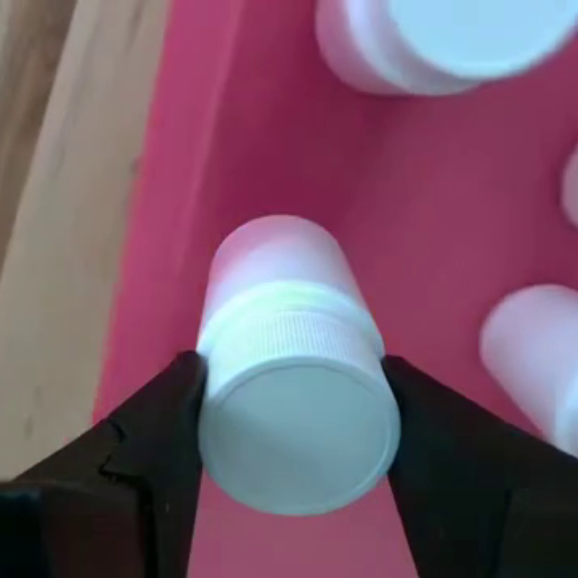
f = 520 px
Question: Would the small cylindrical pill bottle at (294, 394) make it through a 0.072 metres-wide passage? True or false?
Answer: True.

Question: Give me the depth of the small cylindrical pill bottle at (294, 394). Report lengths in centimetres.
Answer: 8.4

